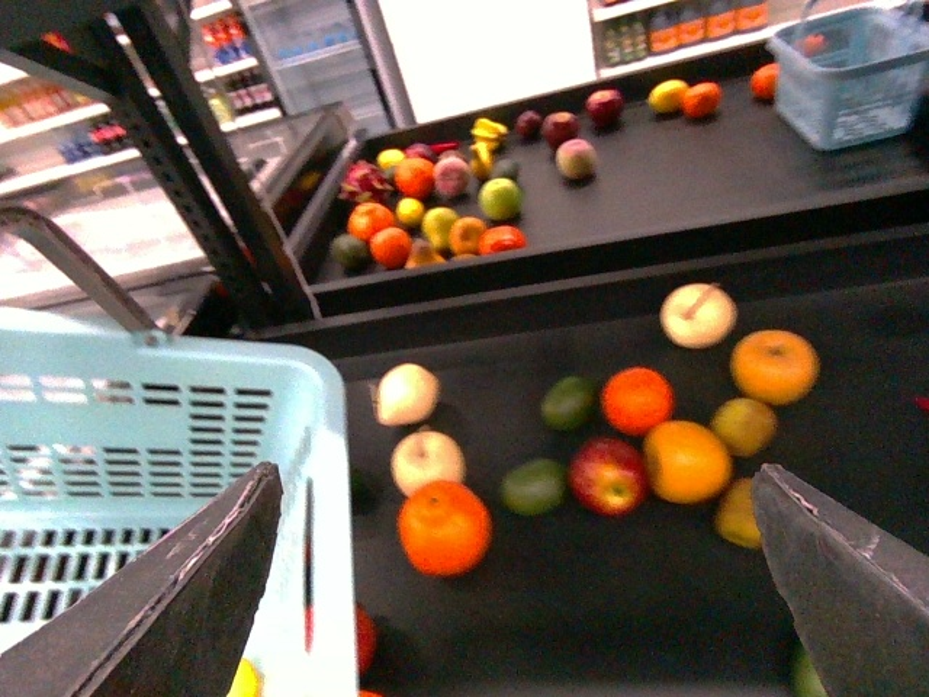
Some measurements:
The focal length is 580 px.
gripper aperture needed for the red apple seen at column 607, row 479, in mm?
approx. 84 mm
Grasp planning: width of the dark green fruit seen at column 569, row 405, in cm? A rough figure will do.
approx. 7 cm
